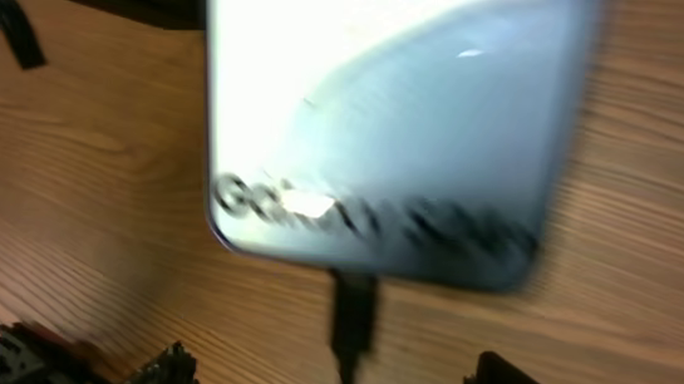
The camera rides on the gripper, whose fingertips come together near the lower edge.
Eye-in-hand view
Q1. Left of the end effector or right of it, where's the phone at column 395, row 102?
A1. Right

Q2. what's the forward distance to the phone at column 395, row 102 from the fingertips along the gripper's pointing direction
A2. 1.0 cm

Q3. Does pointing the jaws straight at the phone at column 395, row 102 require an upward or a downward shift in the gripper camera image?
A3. Up

